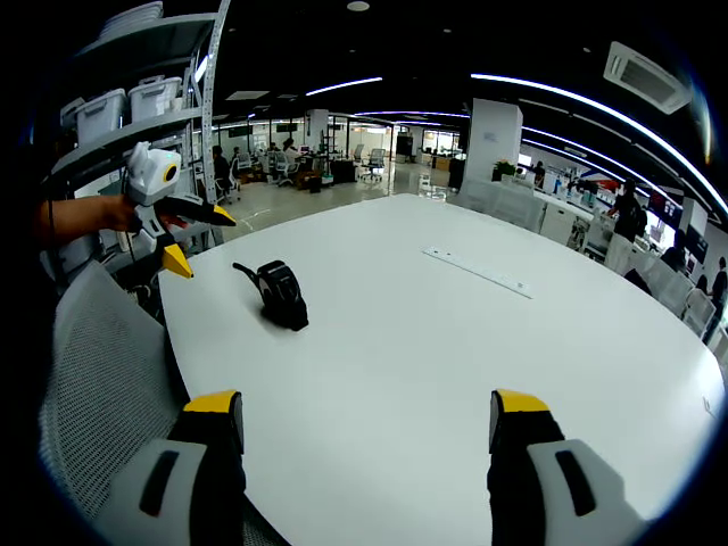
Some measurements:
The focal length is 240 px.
<question>Estimate depth: point (249, 463). Reply in plain English.</question>
<answer>Roughly 171 millimetres from the viewpoint.</answer>
<question>If you measured straight from point (489, 125) to point (380, 444) with a ruler, what would you get? Reply in plain English.</question>
<answer>That's roughly 5718 millimetres.</answer>
<question>Work out how far point (249, 463) is from point (258, 195). Reply in plain English.</question>
<answer>roughly 4855 millimetres</answer>
<question>From the camera's point of view, is point (258, 195) more than 2000 millimetres away?</question>
<answer>yes</answer>
<question>In terms of depth, which comes first from the camera: point (489, 125) or point (380, 444)? Reply in plain English.</question>
<answer>Should be point (380, 444).</answer>
<question>Is point (259, 197) in excess of 8000 millimetres from the lens?</question>
<answer>no</answer>
<question>Of point (471, 192) and point (389, 444), is the latter farther from the camera?</question>
<answer>no</answer>
